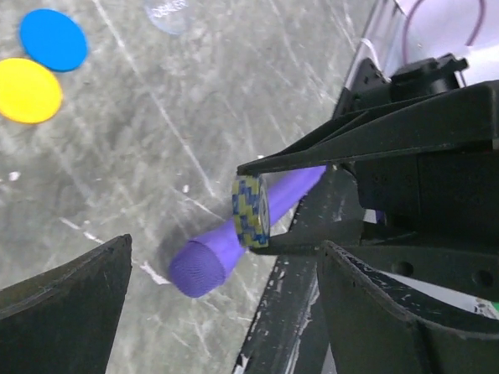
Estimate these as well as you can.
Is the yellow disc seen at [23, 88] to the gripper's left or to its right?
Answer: Left.
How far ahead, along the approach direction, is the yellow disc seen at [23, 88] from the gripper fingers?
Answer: 15.5 centimetres.
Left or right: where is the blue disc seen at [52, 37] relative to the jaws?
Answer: Left.
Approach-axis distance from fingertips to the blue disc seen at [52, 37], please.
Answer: 20.2 centimetres.
